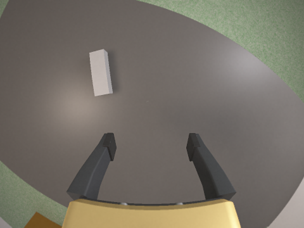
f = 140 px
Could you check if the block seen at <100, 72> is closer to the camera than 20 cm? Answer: No.
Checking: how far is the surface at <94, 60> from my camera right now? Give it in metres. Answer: ~0.235 m.
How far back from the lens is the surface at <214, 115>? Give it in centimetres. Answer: ~28.7 cm.
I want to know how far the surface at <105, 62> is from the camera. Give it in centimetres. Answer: ~23.9 cm.
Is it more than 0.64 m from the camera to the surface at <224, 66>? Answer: No.
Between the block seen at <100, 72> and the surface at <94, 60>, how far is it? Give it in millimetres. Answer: ~30 mm.
